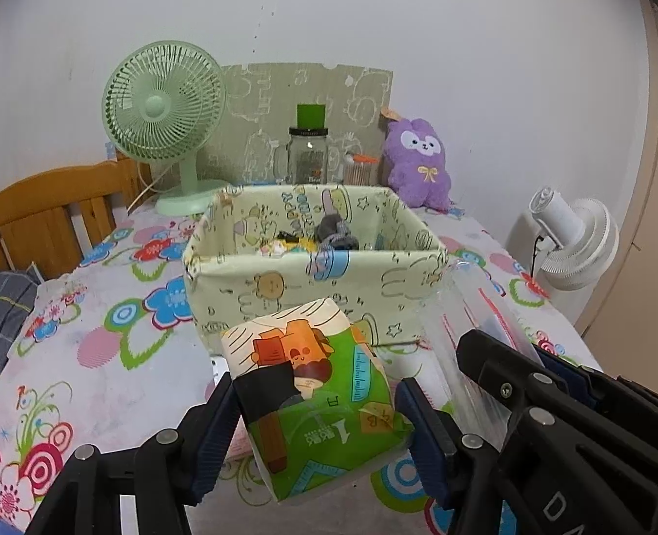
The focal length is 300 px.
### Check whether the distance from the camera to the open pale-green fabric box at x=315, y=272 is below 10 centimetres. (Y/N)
N

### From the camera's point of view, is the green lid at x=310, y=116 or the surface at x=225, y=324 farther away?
the green lid at x=310, y=116

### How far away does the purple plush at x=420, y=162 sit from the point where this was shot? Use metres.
0.554 metres

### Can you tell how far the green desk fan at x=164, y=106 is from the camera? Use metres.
0.355 metres

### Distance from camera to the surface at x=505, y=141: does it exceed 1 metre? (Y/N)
N

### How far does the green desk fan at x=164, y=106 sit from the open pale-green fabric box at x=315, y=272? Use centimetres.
37.7 centimetres

